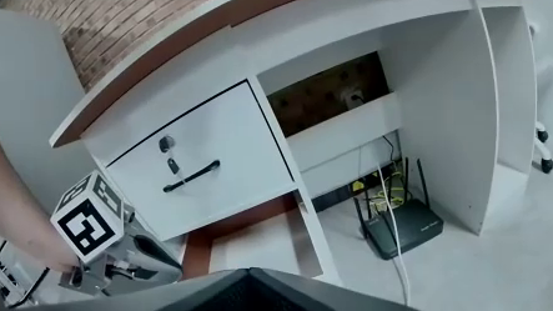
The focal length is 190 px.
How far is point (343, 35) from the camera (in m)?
0.219
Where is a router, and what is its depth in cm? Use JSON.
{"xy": [418, 221], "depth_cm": 52.2}
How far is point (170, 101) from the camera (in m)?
0.254
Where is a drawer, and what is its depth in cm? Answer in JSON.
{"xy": [226, 131], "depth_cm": 27.5}
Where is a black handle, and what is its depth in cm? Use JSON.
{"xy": [216, 164], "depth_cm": 28.5}
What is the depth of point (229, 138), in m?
0.279
